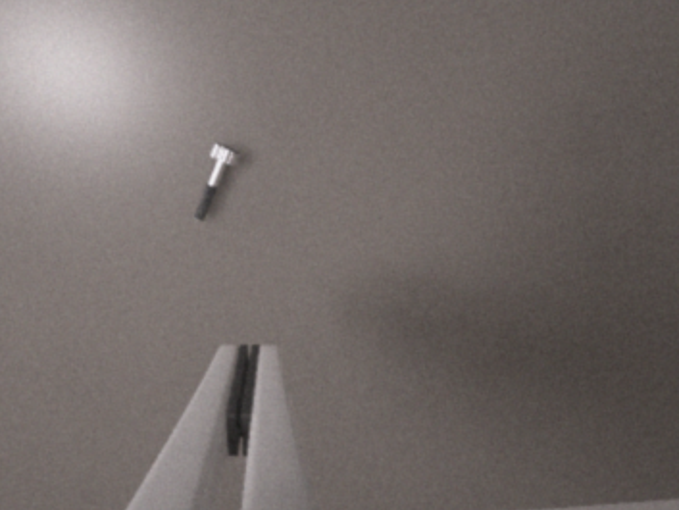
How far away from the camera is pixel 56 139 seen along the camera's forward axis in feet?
0.473

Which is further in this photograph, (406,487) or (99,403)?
(406,487)

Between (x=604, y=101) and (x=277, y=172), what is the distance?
142mm

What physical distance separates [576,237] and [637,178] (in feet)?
0.116

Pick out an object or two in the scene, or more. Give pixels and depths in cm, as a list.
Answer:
- bolt [212,189]: 15.5 cm

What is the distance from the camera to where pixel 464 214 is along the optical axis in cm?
18.6

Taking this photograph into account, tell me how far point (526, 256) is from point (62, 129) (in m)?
0.217

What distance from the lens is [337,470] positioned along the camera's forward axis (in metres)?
0.233

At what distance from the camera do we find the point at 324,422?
219 mm

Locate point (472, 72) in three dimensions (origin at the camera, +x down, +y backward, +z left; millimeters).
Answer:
(-75, -163, -53)

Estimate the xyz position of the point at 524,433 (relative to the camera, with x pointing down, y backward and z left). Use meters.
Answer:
(0.104, -0.243, -0.106)

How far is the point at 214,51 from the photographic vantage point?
0.471 ft

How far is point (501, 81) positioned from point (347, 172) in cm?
7.2

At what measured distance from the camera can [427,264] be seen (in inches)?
7.57

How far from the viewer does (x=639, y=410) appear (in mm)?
248

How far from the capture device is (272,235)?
17.4 centimetres
